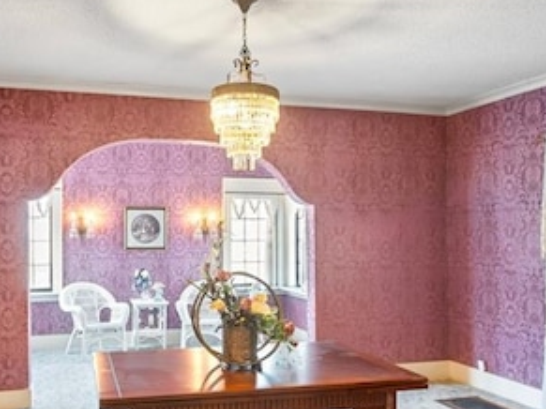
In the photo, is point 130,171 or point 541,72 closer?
point 541,72

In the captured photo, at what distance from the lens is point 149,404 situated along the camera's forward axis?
221cm

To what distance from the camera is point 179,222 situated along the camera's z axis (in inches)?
306

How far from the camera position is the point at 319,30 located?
11.5ft

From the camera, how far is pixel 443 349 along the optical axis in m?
5.73

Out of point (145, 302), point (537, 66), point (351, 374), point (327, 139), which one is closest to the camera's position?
point (351, 374)

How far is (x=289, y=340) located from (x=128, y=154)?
5.27 m

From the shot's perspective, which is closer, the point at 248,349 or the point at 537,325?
the point at 248,349

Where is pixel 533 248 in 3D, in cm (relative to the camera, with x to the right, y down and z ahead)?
(208, 37, 487)

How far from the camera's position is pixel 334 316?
5369 mm

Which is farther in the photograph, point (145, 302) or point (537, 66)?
point (145, 302)

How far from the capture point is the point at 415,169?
5.75 m

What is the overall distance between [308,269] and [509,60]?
7.88 feet

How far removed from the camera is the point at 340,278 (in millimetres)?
5412

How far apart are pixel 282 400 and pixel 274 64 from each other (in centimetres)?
255

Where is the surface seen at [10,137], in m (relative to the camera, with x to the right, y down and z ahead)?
(-2.11, -0.54, 4.34)

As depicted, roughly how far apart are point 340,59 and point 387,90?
1116mm

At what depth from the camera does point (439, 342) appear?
18.8 feet

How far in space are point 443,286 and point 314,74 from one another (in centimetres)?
261

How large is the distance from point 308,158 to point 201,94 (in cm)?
116

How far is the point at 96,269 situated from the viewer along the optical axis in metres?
7.35

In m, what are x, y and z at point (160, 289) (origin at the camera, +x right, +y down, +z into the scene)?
(-1.49, 1.11, 7.20)

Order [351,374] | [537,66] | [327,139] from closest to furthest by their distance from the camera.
[351,374] < [537,66] < [327,139]
